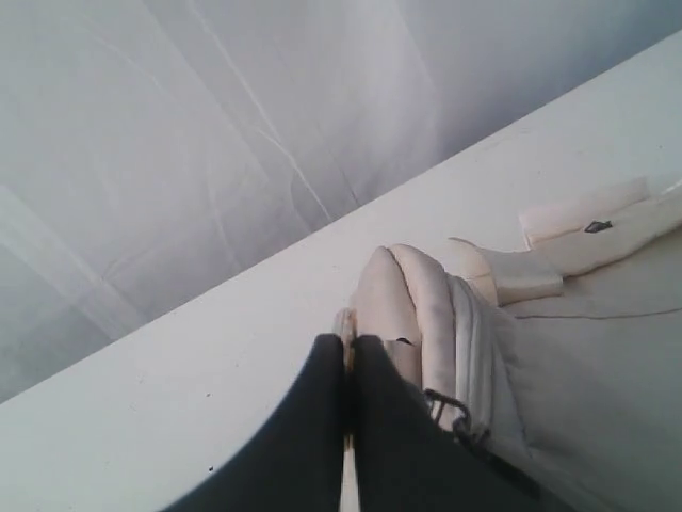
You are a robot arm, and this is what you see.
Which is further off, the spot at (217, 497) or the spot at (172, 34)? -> spot at (172, 34)
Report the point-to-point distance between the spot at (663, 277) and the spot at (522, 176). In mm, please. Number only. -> 271
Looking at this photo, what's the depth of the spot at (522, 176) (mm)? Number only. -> 586
